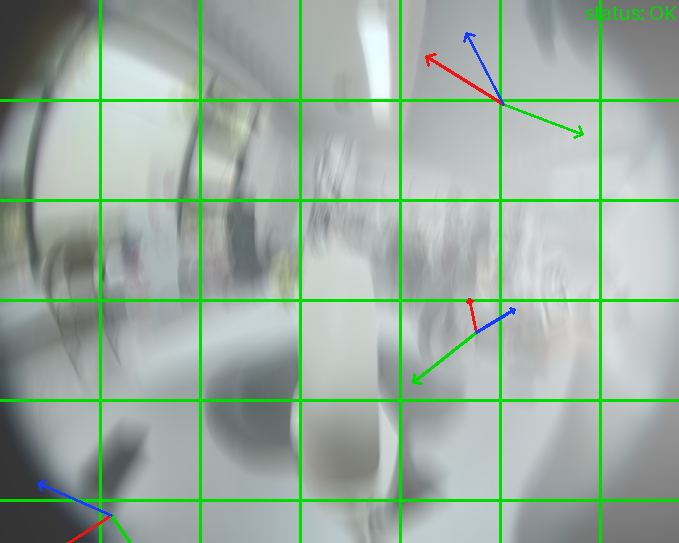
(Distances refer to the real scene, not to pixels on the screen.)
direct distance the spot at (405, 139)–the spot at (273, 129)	7.4 feet
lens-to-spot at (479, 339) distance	0.7 feet
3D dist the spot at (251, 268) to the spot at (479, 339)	6.2 feet
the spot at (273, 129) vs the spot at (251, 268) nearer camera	The spot at (251, 268)
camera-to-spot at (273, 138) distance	6.9 feet
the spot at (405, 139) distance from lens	7.3 feet
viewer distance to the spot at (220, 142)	5.1 feet
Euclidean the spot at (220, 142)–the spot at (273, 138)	2.9 feet
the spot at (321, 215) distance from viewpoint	14.9 feet
